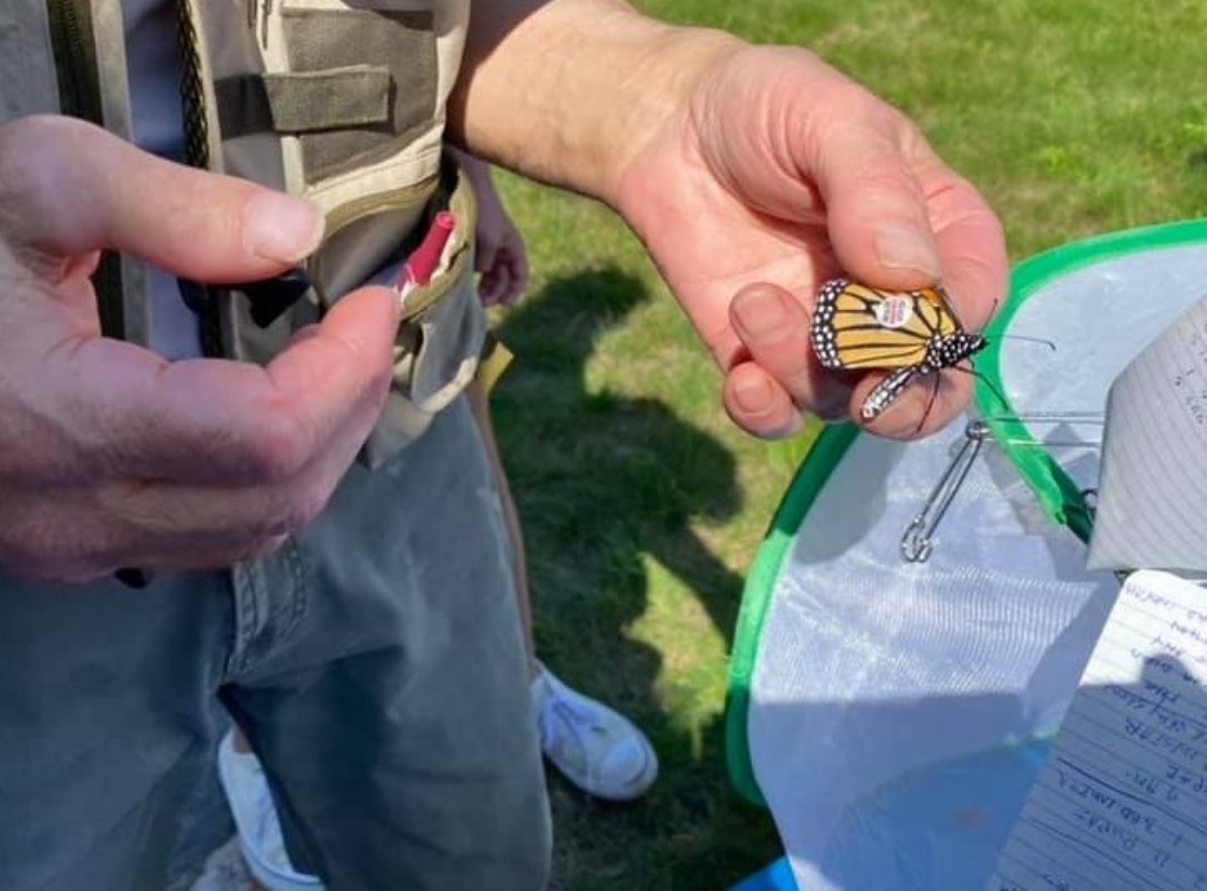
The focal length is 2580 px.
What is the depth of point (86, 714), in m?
0.699
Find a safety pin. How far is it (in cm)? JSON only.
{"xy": [965, 463], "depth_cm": 78.7}
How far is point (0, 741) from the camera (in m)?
0.687
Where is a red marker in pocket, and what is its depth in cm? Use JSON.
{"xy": [426, 255], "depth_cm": 74.1}
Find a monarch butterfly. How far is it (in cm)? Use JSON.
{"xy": [889, 335], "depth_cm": 65.2}
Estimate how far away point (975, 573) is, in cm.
81.5
